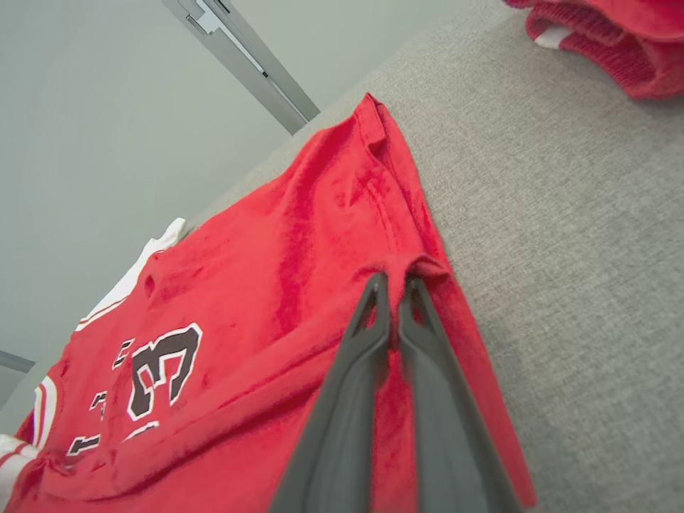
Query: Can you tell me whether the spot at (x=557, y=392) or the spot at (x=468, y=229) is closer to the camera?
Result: The spot at (x=557, y=392) is closer.
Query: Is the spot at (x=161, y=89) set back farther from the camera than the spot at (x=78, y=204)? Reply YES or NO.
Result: NO
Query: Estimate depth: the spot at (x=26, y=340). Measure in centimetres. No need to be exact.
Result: 97 centimeters, roughly.
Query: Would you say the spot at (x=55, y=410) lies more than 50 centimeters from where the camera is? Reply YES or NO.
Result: NO
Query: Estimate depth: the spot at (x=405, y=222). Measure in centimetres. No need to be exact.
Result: 16 centimeters, roughly.
